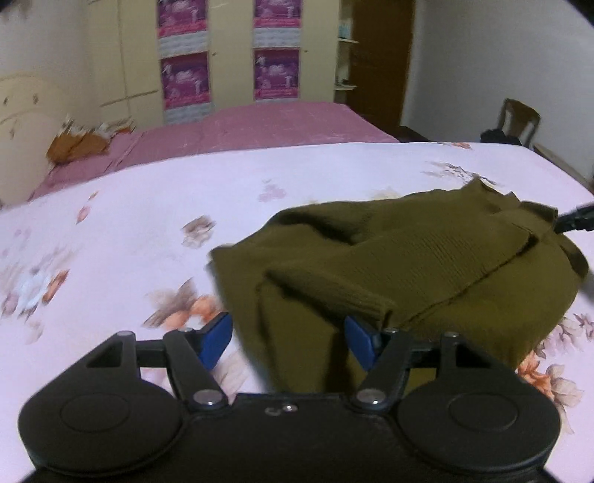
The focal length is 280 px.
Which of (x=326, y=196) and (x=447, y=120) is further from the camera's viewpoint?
(x=447, y=120)

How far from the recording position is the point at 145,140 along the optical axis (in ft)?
4.382

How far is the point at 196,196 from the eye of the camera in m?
0.329

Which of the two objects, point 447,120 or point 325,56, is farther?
point 447,120

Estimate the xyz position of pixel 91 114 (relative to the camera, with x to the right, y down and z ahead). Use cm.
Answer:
(-141.3, -96.6, 138.4)

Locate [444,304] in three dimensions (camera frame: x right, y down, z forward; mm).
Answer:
(97, 33, 154)

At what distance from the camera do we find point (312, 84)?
198.9 centimetres

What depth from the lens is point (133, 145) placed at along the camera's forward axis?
1.289 metres

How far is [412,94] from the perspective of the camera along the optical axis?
248.2 cm

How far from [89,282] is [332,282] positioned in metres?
0.222

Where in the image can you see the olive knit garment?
(427, 268)

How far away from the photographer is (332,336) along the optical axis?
0.513 ft

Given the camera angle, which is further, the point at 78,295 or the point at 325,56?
the point at 325,56

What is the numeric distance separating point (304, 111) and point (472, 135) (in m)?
1.625

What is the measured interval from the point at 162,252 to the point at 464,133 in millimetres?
2738

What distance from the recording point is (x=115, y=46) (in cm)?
125.3

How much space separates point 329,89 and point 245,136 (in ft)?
4.146

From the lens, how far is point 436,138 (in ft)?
7.883

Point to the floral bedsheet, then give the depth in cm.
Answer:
(123, 230), 26.9 cm

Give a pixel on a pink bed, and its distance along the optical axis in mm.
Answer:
(241, 126), 1353 mm
